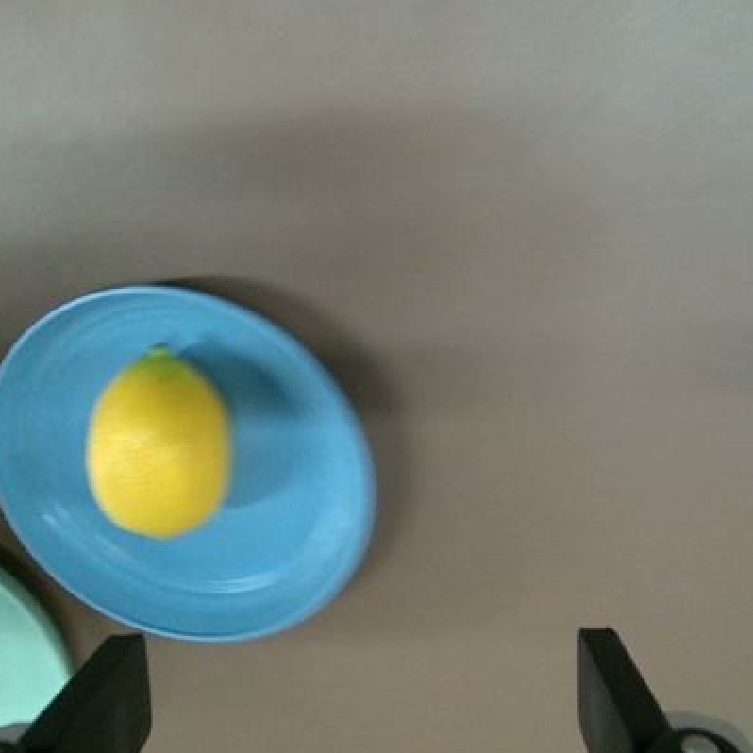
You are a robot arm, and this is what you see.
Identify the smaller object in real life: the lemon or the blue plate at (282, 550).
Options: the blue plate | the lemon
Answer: the lemon
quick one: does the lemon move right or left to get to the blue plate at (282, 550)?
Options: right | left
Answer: right
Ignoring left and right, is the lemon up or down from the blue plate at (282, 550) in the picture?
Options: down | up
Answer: up
